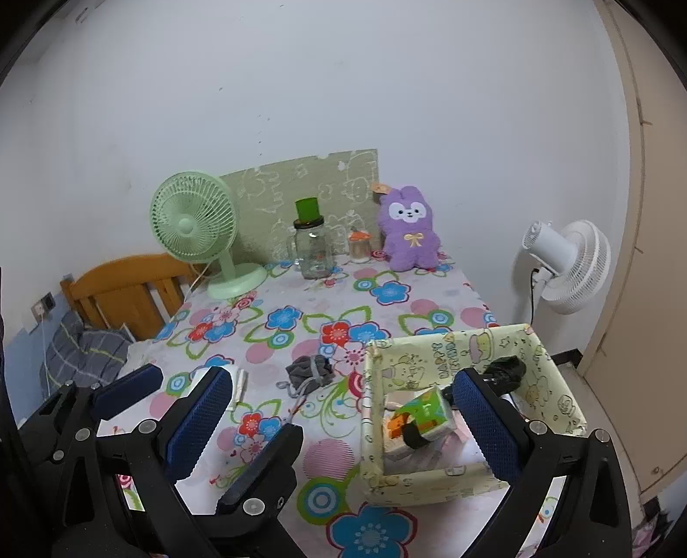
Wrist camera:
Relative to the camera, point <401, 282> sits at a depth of 22.4 inches.
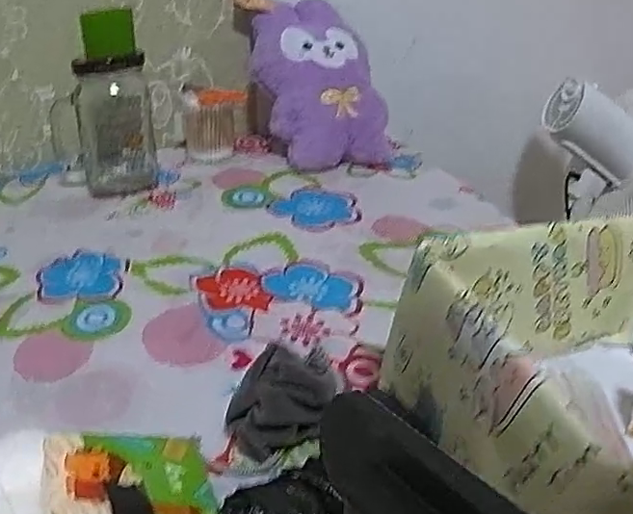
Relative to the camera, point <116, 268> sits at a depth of 17.4 inches.
